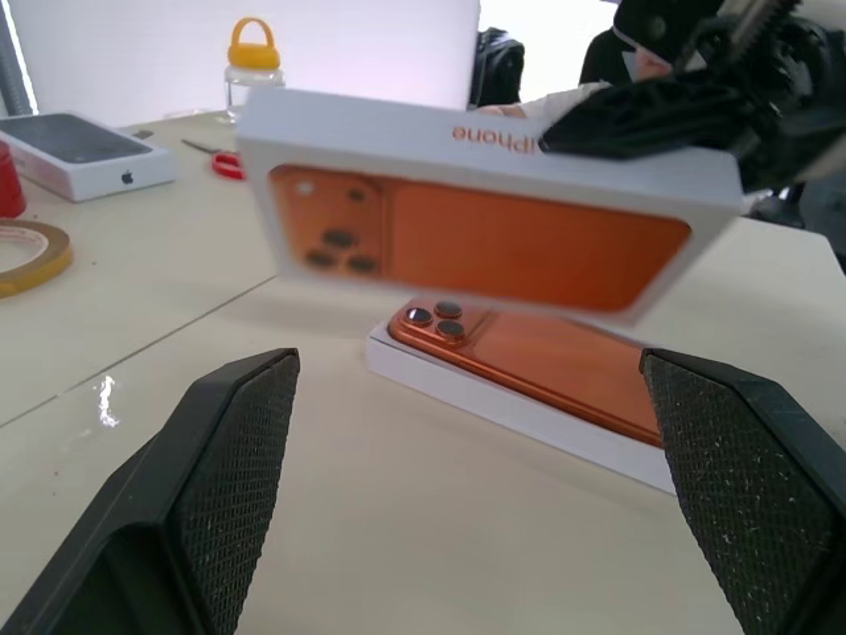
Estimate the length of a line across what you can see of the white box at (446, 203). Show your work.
Real size ~ 16.9 cm
Edge pixels: (247, 174), (711, 243)
Size in pixels = sqrt((711 - 247)**2 + (243 - 174)**2) = 469 px
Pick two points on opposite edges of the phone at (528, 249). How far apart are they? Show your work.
Real size ~ 15.2 cm
Edge pixels: (278, 215), (663, 268)
Size in pixels = sqrt((663 - 278)**2 + (268 - 215)**2) = 389 px
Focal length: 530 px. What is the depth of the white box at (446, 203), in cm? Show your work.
Distance from the camera = focal length * real size / size in pixels = 530 * 16.9 / 469 = 19.1 cm
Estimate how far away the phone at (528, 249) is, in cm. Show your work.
Distance from the camera = focal length * real size / size in pixels = 530 * 15.2 / 389 = 20.7 cm
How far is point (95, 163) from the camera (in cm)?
43.3
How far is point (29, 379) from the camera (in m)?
0.250
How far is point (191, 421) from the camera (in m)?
0.069
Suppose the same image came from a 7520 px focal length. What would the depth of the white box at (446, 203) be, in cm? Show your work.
Distance from the camera = focal length * real size / size in pixels = 7520 * 16.9 / 469 = 271.0 cm
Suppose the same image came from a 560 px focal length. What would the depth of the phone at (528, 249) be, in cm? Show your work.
Distance from the camera = focal length * real size / size in pixels = 560 * 15.2 / 389 = 21.9 cm
